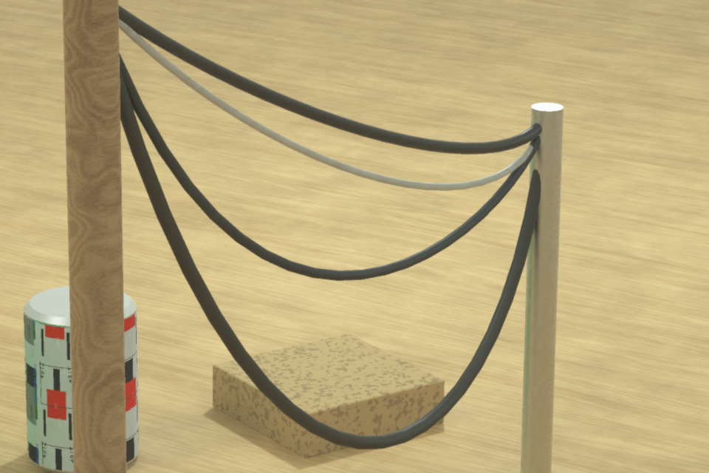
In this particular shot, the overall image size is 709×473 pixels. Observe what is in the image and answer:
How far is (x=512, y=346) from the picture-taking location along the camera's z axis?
2032 millimetres

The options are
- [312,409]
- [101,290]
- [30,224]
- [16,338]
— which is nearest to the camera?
[101,290]

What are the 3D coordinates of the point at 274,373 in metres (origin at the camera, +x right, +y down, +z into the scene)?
(-0.055, 0.095, 1.880)

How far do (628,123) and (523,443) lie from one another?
1132 mm

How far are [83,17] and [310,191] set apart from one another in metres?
1.203

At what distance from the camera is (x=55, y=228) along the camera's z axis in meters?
2.300

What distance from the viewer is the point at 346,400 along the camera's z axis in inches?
72.17

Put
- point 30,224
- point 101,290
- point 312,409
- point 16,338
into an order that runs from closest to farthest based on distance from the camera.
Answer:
point 101,290 → point 312,409 → point 16,338 → point 30,224

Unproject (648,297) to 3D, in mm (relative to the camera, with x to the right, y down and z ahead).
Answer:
(231, 48, 2142)

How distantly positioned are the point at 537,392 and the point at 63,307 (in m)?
0.383

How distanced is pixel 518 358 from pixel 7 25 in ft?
3.813

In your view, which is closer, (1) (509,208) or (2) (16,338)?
(2) (16,338)

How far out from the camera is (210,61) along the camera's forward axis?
4.202 feet

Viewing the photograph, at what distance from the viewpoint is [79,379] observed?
4.147 feet

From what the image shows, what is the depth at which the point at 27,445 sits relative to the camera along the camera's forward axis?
180.4 centimetres

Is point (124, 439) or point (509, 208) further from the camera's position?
point (509, 208)

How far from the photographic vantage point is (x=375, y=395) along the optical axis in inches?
72.55

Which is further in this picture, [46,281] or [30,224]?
[30,224]

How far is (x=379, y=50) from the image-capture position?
290.9 cm

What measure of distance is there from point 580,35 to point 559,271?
2.715ft

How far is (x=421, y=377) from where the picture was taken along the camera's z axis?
1876 mm

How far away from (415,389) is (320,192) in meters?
0.570

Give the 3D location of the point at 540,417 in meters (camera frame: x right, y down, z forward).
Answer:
(0.105, 0.102, 1.533)
